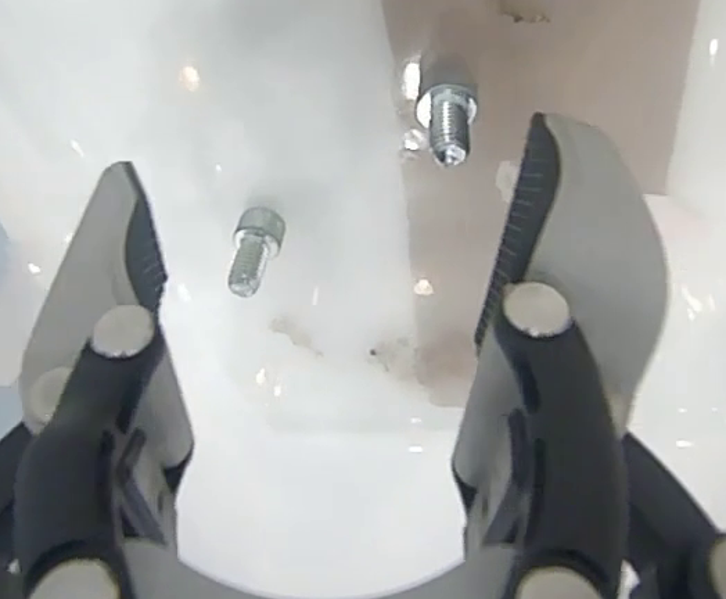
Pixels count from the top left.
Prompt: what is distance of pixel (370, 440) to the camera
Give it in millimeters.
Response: 268

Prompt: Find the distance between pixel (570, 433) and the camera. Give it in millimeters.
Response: 80

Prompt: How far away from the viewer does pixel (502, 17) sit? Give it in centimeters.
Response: 12.3

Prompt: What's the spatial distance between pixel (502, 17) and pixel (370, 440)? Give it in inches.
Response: 7.1

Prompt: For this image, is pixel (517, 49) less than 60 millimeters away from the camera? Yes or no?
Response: No.

